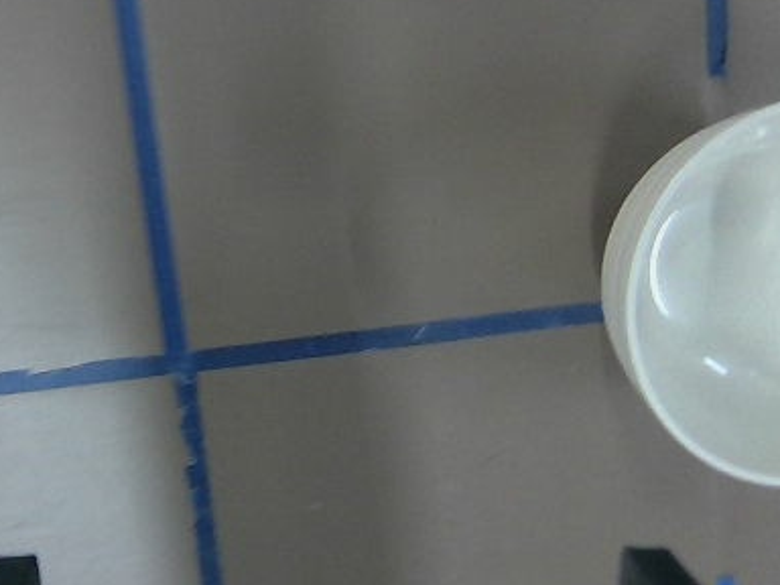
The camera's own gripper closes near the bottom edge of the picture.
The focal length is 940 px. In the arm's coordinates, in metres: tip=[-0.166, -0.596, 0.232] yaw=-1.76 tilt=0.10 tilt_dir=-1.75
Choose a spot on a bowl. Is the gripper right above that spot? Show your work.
Bowl: pixel (748, 265)
Spot straight below the gripper: (228, 307)
Gap right in the image ≈ 0.227 m
Gap up in the image ≈ 0.010 m
Image right, in the arm's axes = (cos(yaw), sin(yaw)) = (cos(-1.76), sin(-1.76)) = (-0.188, -0.982)
Image up, in the arm's axes = (-sin(yaw), cos(yaw)) = (0.982, -0.188)
Move = gap right · image right + gap up · image up = 0.227 · (-0.188, -0.982) + 0.010 · (0.982, -0.188) = (-0.033, -0.225) m
New position = tip + move = (-0.166, -0.596) + (-0.033, -0.225) = (-0.199, -0.821) m
Distance to move = √((-0.033)² + (-0.225)²) = 0.227 m
Lined up (within 0.02 m)? 0.227 ≥ 0.02, so no
